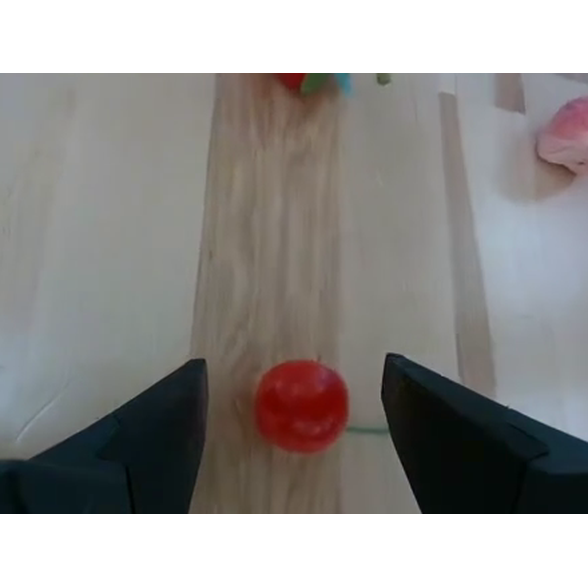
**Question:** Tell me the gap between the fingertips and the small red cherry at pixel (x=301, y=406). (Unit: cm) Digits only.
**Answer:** 0.8

